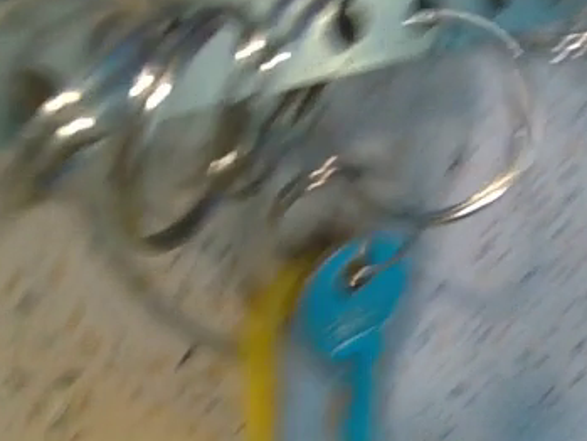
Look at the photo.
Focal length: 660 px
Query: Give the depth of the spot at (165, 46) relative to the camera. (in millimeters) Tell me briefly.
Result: Estimated at 62 millimetres.
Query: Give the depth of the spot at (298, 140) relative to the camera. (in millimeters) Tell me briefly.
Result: Estimated at 75 millimetres.
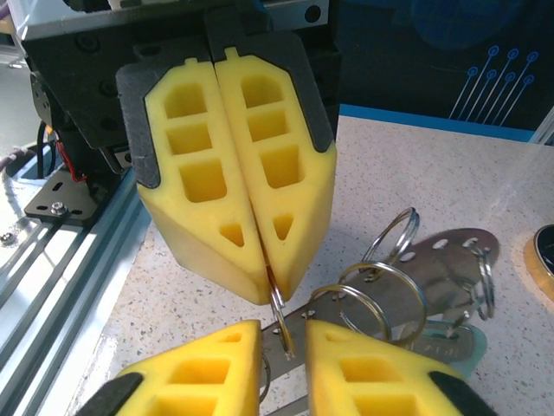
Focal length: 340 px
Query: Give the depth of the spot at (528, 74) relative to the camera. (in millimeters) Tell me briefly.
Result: Estimated at 625 millimetres.
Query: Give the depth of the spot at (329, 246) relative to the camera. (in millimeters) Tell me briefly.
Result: Estimated at 371 millimetres.
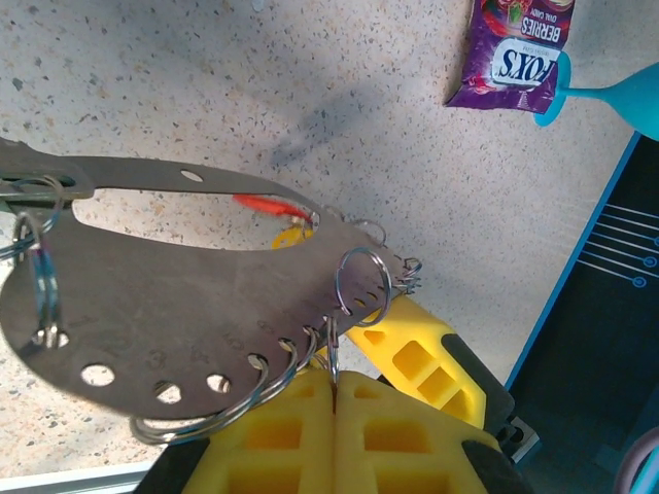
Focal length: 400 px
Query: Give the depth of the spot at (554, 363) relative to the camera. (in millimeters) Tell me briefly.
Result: Estimated at 687 millimetres.
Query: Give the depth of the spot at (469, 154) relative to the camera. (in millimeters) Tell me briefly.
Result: Estimated at 372 millimetres.
